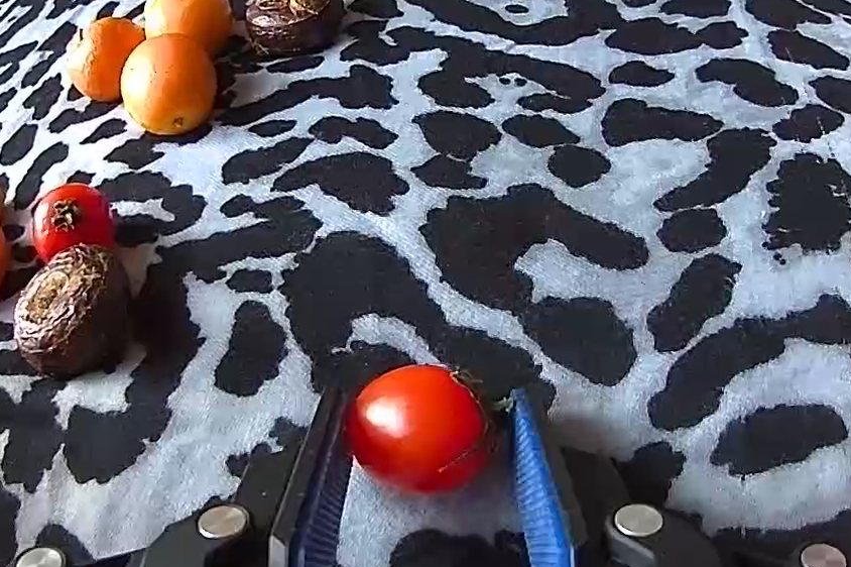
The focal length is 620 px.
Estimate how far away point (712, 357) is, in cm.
13.0
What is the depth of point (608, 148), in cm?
17.9
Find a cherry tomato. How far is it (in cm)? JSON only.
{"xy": [415, 424], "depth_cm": 10.9}
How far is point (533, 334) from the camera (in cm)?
14.5
